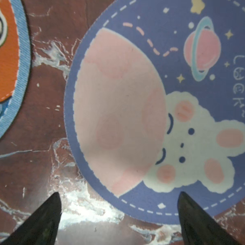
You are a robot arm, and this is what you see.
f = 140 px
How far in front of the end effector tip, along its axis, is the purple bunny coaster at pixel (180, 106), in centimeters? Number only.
3.9
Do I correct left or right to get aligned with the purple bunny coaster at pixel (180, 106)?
right
